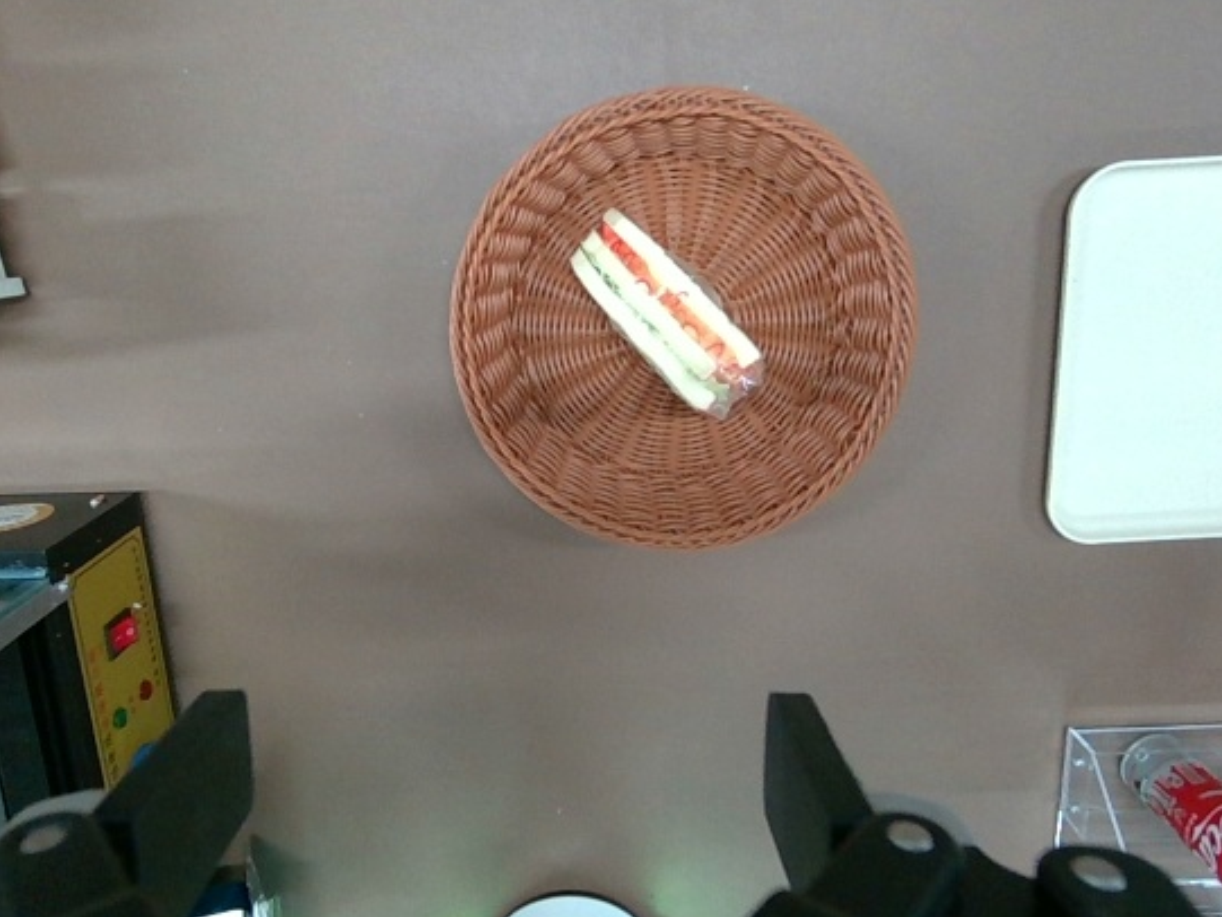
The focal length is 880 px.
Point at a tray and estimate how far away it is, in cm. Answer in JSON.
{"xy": [1173, 425], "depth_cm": 61.5}
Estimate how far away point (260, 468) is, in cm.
63.9
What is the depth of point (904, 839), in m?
0.102
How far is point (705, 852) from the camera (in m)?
0.712
